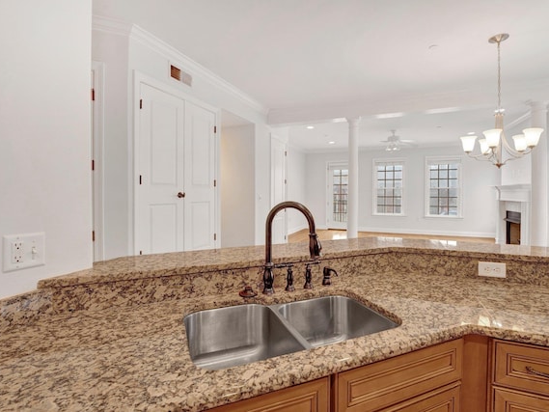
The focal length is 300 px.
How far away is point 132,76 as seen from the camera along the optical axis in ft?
8.81

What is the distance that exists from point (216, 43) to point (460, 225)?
8.25 m

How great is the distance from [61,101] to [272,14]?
1.95m

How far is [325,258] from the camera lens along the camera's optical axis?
5.09 ft

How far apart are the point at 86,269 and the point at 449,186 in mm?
9348

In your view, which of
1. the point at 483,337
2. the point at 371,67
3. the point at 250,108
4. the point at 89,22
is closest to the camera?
the point at 483,337

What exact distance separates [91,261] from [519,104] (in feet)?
17.5

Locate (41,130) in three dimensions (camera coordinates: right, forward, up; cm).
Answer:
(-80, 104, 26)

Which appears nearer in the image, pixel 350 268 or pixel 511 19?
pixel 350 268

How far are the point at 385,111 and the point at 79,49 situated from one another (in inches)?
164

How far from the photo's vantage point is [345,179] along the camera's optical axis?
9.78 meters

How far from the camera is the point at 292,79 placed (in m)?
3.79

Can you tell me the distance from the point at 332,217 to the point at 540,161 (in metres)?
6.41

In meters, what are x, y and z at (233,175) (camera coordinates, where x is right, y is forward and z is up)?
(-0.65, 4.83, 0.50)

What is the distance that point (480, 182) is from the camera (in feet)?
26.6

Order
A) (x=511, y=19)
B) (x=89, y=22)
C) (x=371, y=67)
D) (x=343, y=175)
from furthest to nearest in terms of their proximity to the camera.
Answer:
(x=343, y=175)
(x=371, y=67)
(x=511, y=19)
(x=89, y=22)

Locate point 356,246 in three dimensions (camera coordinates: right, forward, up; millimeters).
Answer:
(483, 1747, -238)

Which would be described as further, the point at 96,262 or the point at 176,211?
the point at 176,211

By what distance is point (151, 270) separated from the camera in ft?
4.00

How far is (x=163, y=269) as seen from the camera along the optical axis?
123 centimetres

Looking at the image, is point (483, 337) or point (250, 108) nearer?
point (483, 337)

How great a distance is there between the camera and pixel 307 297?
1301mm

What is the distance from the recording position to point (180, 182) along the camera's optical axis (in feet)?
10.7
